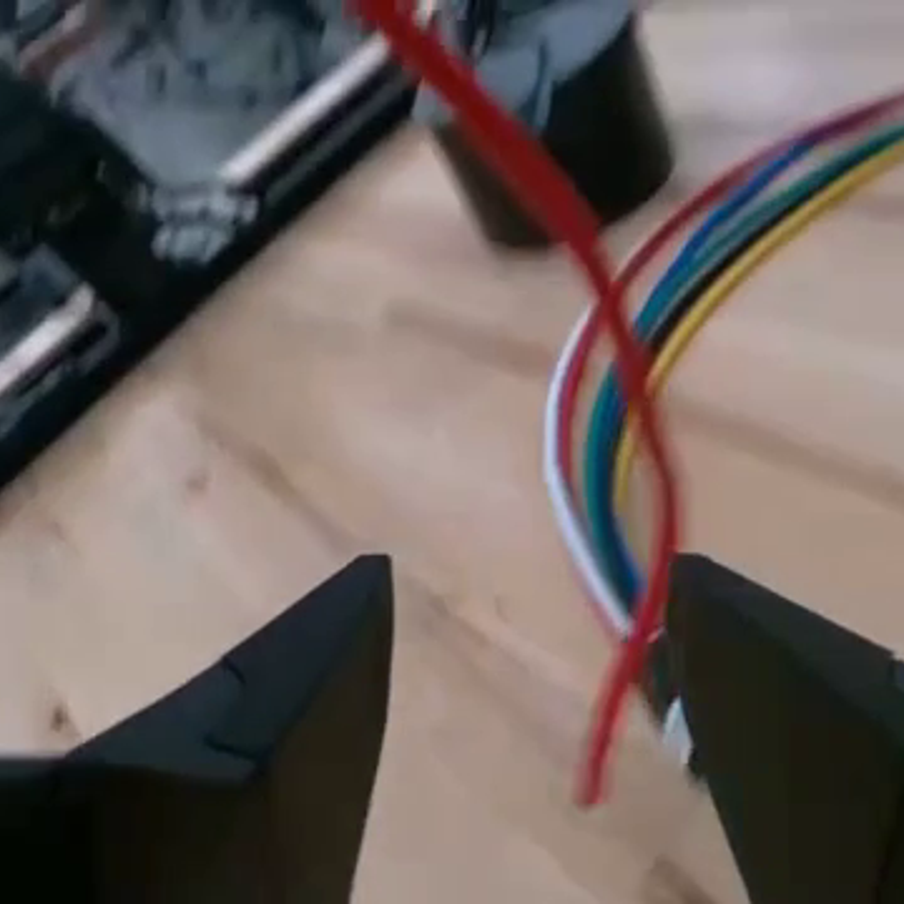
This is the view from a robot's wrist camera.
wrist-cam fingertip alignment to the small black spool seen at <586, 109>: 0.039 m right, then 0.068 m up
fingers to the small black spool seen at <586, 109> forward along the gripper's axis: 0.267 m
